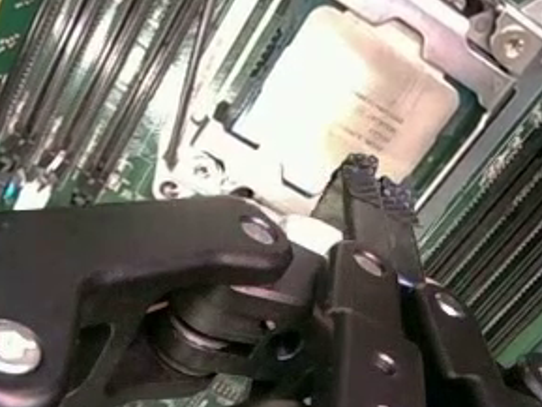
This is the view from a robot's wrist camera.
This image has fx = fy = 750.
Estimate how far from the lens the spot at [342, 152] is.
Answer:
About 19.1cm
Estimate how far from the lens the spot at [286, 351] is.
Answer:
About 11.3cm
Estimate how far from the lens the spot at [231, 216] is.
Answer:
About 11.4cm
